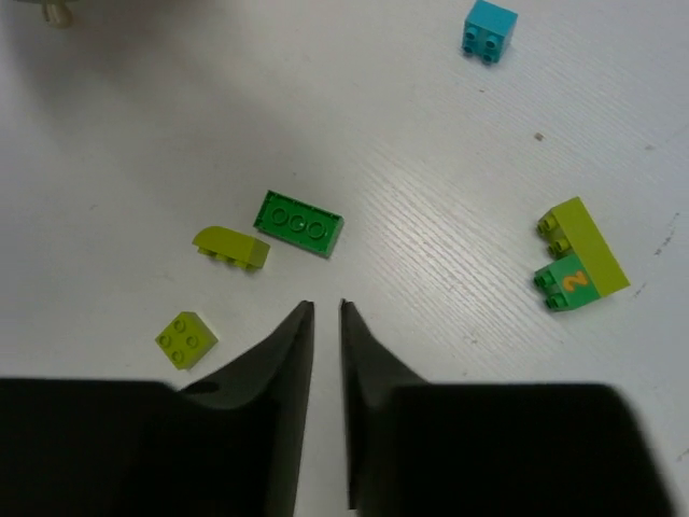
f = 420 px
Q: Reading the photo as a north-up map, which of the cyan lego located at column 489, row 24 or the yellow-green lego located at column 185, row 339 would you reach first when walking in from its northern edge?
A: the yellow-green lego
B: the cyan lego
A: B
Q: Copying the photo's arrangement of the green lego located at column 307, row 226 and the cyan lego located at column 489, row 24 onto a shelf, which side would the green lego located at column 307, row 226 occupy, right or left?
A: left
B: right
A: A
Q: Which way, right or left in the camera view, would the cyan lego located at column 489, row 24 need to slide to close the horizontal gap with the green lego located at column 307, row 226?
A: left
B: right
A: A
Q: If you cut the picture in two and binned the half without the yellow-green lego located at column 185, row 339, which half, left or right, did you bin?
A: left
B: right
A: B
